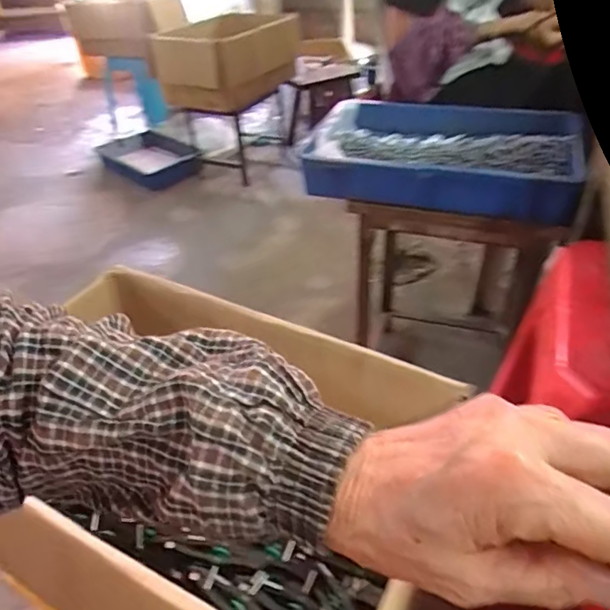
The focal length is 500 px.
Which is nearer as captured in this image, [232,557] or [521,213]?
[232,557]

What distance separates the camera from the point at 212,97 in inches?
76.19

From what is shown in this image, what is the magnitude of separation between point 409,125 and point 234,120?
4.386 ft

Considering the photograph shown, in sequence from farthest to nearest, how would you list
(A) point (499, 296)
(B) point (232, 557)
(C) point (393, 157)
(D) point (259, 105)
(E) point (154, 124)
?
(E) point (154, 124) → (D) point (259, 105) → (A) point (499, 296) → (C) point (393, 157) → (B) point (232, 557)

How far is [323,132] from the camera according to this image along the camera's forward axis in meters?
0.881

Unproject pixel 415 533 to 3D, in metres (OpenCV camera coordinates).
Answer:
(0.037, 0.077, 0.170)

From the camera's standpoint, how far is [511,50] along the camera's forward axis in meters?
1.189

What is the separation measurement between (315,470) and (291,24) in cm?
213.4

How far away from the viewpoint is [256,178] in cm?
210.6

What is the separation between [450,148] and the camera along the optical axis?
36.11 inches

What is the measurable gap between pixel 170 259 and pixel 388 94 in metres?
0.900

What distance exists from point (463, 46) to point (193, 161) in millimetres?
1336

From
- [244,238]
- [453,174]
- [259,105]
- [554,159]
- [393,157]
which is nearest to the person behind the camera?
[453,174]

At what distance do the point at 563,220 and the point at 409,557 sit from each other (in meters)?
0.692

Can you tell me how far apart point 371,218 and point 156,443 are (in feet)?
2.267

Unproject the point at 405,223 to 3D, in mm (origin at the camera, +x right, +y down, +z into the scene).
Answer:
(172, -139, 855)

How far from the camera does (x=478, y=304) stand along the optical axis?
4.397ft

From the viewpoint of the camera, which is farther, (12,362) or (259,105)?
(259,105)

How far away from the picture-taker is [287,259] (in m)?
1.704

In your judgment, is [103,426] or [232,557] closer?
[103,426]

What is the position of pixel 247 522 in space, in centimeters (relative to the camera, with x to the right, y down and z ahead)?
(-2.3, 8.5, 19.5)

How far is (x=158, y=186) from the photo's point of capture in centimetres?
207.3

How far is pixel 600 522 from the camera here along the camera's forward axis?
156mm
